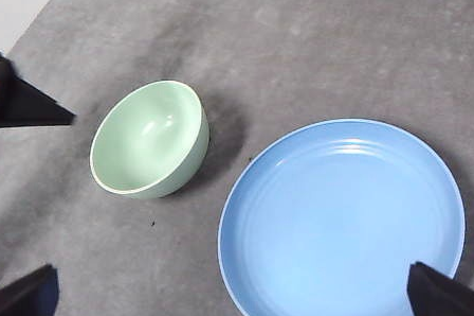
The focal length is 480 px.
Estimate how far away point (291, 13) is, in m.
0.557
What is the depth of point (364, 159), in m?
0.421
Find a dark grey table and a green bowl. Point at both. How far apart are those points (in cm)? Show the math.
Dark grey table: pixel (331, 27), depth ≈ 51.9 cm
Green bowl: pixel (148, 140), depth ≈ 55.8 cm
Difference across the image ≈ 23.9 cm
Depth difference = 55.8 - 51.9 = 3.9 cm
Total distance = sqrt(difference across the image^2 + depth difference^2) = sqrt(23.9^2 + 3.9^2) = 24.2 cm
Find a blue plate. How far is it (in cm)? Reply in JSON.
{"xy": [343, 232], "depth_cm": 40.0}
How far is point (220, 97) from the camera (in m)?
0.542
